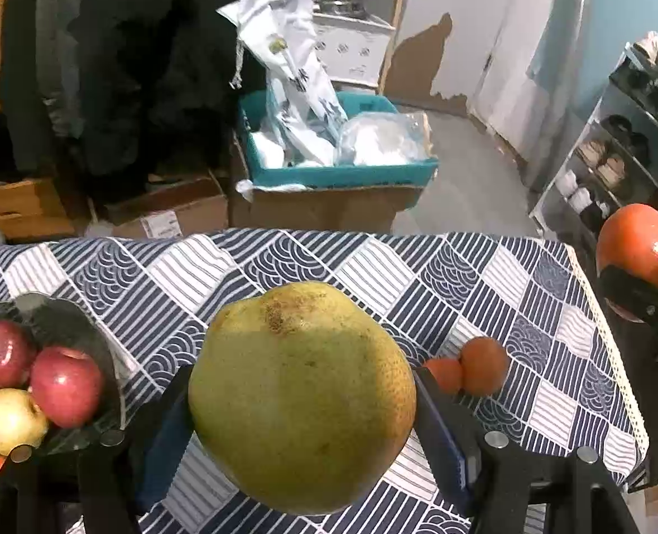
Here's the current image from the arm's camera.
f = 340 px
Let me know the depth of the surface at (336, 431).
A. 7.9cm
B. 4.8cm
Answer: A
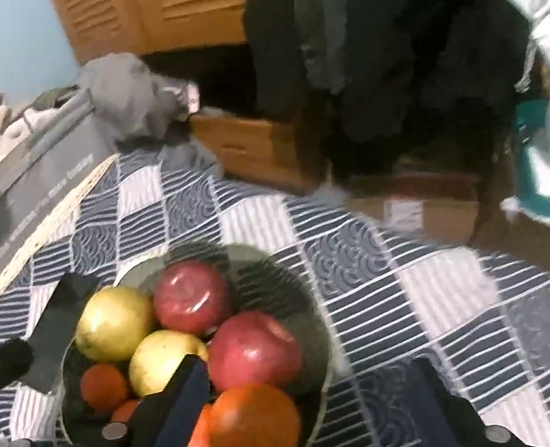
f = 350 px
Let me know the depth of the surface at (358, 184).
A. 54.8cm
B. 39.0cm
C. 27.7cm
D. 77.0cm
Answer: D
